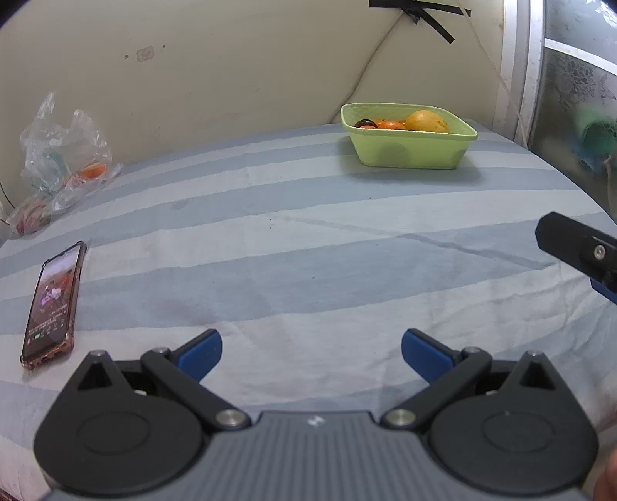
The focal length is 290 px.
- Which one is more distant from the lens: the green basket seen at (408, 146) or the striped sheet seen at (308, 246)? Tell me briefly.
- the green basket
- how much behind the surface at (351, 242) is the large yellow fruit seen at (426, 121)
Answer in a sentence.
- The large yellow fruit seen at (426, 121) is farther by 7.3 cm.
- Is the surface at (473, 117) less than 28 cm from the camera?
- No
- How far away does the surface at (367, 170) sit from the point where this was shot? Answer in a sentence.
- The depth is 33.1 cm.
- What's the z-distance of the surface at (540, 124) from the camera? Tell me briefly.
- About 44.9 cm.
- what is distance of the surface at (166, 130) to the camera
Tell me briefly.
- Looks like 46.0 cm.
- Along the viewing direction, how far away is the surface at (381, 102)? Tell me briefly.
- Estimated at 50.2 cm.
